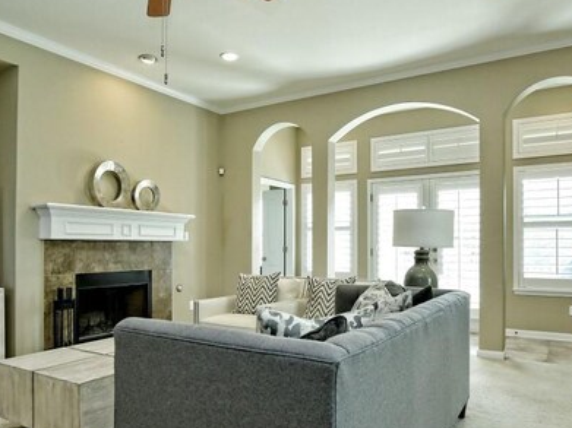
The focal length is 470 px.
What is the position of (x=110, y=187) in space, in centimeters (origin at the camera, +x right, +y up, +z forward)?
(-182, 26, 479)

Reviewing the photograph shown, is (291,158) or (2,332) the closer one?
(2,332)

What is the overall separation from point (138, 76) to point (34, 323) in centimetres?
274

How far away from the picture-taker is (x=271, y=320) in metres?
1.65

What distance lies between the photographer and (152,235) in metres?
5.03

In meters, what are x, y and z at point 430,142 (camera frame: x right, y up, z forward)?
(1.95, 0.96, 6.51)

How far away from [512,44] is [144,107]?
12.2 feet

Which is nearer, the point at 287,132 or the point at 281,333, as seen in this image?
the point at 281,333

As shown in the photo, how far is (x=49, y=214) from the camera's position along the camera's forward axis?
4.05 meters

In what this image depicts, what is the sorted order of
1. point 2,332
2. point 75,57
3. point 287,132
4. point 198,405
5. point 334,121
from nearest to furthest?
point 198,405, point 2,332, point 75,57, point 334,121, point 287,132

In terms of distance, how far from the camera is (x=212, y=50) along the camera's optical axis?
14.7 ft

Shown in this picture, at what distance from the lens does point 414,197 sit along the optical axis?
6.59 m

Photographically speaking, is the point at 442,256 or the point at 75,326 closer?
the point at 75,326

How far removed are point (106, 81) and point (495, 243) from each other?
4.14 m

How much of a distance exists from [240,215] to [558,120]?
3986 millimetres

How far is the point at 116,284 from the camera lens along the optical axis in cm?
474

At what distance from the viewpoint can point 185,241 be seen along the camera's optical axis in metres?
5.61

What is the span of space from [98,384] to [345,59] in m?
3.72

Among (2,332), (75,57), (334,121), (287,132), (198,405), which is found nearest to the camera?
(198,405)

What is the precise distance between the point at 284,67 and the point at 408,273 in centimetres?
243

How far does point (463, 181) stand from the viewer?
6263mm

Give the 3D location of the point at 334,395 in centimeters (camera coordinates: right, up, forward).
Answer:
(13, -48, 123)

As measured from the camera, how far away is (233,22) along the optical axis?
3.92 metres
